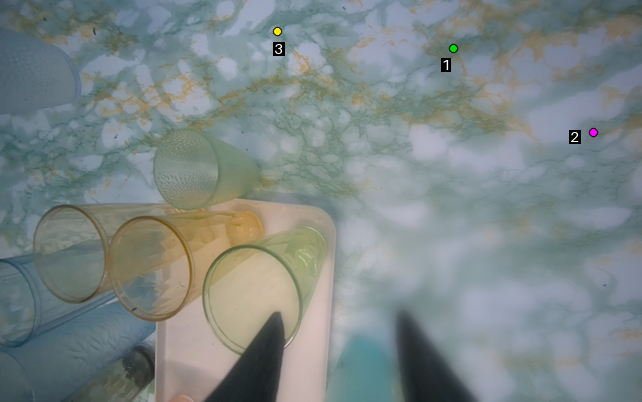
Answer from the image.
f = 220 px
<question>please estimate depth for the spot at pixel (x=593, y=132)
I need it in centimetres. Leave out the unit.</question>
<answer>25.6</answer>
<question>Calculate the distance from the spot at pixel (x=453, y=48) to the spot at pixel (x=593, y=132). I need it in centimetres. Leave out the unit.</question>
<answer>18.3</answer>
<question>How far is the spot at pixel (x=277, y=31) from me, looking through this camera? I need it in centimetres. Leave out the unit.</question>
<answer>30.1</answer>
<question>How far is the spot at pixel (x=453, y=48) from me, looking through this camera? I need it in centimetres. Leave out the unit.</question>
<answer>27.3</answer>
